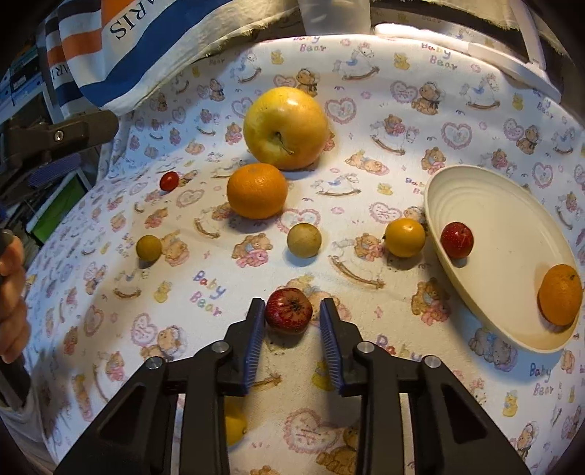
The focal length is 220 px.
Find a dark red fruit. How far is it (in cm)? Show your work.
Location: (289, 310)
Edges: (266, 306), (312, 314)
Size in pixels = √((312 − 266)² + (314 − 306)²) = 47 px
Real size ≈ 2.5 cm
Distance from the camera = focal length × real size ÷ size in pixels = 220 × 2.5 ÷ 47 = 11.7 cm
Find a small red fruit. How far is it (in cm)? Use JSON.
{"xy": [456, 239], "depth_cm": 12.4}
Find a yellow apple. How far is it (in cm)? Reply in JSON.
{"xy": [285, 128], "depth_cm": 18.4}
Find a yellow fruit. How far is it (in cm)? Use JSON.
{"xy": [405, 237], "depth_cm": 13.1}
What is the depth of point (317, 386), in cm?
10.2
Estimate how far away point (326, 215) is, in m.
0.182
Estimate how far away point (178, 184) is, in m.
0.252
